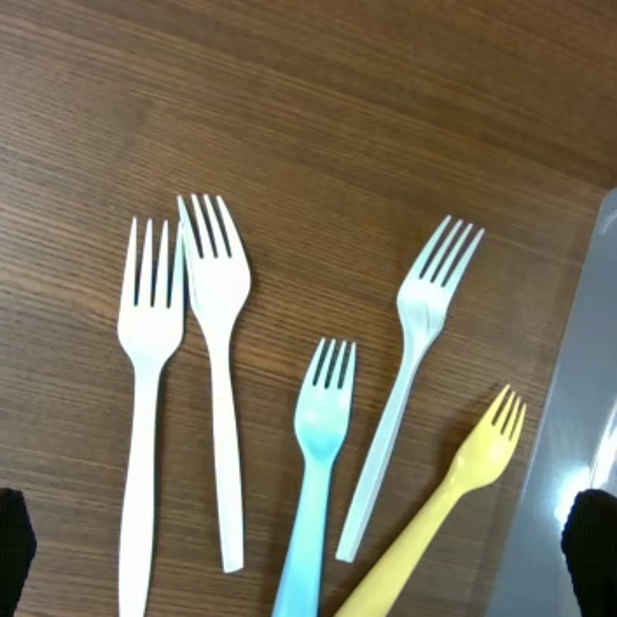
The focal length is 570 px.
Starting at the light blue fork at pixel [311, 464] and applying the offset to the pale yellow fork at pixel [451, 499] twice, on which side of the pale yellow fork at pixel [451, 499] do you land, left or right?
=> right
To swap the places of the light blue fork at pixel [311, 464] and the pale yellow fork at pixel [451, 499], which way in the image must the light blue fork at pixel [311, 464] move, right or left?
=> right
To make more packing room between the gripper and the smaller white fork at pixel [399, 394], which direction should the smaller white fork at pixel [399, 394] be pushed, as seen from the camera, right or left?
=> right
